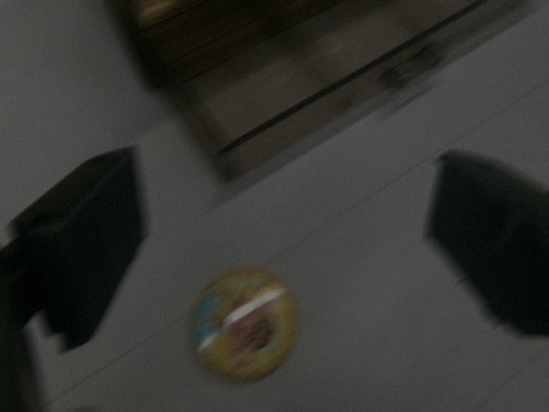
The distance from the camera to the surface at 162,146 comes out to 19.1 centimetres.
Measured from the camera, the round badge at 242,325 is 15.1 centimetres away.
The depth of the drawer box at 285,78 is 21.0 centimetres.
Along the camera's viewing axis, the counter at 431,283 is 16.5 centimetres out.
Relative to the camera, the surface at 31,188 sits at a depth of 18.0 centimetres.
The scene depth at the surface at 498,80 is 21.2 centimetres.
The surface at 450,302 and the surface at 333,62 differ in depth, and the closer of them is the surface at 450,302.
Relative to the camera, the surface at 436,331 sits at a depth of 15.6 centimetres.
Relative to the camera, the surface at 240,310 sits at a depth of 15.4 centimetres.
